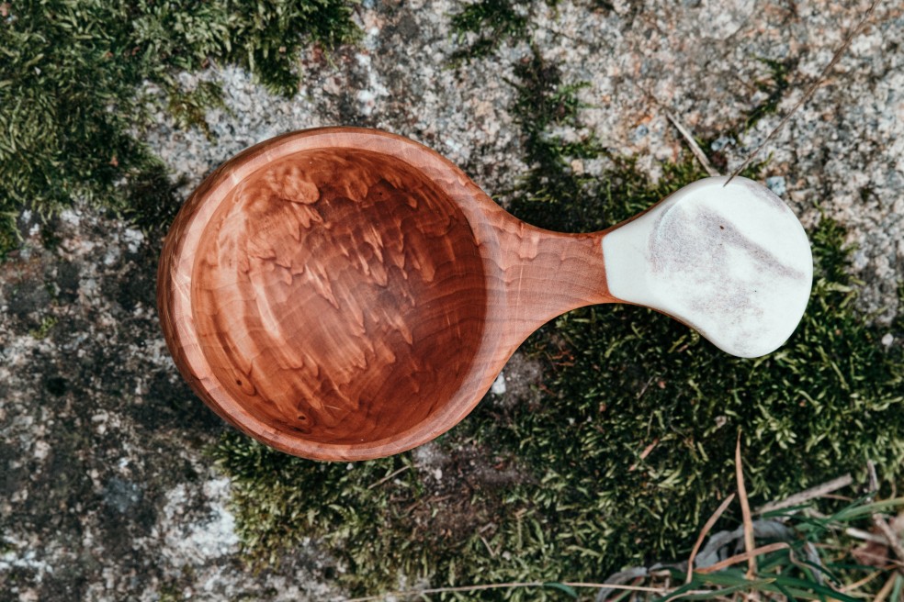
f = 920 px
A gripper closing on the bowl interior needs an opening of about 80 mm.
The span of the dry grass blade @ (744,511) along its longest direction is 43 mm.
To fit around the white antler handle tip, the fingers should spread 40 mm.
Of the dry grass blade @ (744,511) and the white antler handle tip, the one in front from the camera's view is the white antler handle tip.
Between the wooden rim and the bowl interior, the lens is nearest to the wooden rim.
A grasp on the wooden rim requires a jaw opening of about 83 mm.
